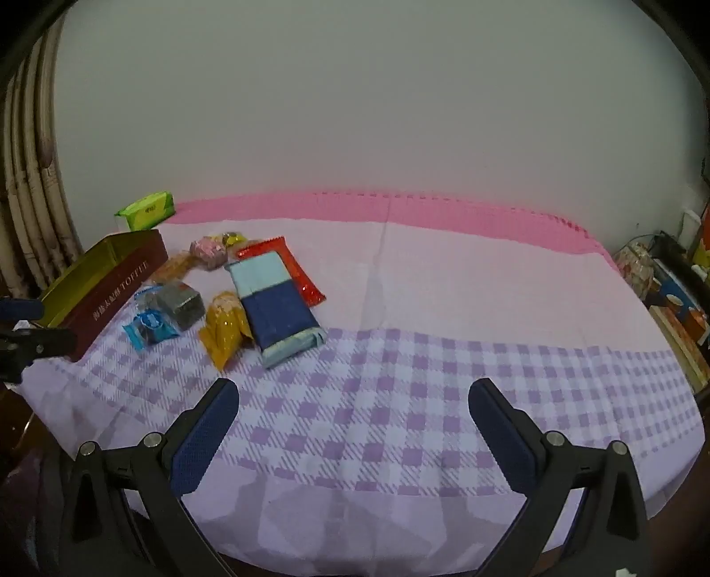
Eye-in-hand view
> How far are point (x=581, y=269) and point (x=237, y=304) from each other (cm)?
48.6 cm
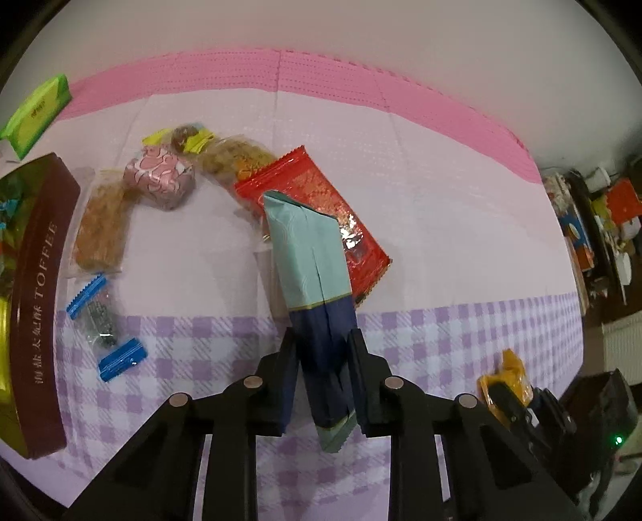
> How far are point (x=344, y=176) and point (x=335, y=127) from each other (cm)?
7.0 cm
